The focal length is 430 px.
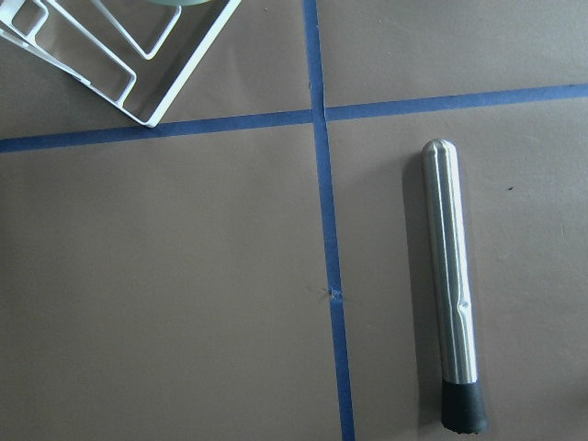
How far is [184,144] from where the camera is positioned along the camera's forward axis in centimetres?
31.5

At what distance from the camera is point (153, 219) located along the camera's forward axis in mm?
318

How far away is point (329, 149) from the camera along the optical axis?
0.315 meters

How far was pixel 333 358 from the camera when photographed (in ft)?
1.062

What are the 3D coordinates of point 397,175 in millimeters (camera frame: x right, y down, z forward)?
(76, -36, 316)

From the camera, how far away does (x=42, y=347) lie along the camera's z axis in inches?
12.72

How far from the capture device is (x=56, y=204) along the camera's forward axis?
31.7 centimetres

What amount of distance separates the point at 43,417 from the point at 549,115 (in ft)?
1.457

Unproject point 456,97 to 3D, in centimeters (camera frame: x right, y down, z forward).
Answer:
(11.8, -9.2, 31.3)

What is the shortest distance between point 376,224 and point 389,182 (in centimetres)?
3.3

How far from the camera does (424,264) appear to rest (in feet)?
1.049

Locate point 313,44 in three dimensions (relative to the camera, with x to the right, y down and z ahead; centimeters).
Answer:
(1.4, -13.0, 31.1)

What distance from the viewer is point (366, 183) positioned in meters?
0.317

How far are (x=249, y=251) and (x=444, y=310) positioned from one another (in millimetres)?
147

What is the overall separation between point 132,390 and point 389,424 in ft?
0.646

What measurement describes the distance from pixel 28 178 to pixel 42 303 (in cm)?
9.4

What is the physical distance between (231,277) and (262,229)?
4.3cm

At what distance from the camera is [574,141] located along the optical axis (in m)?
0.315
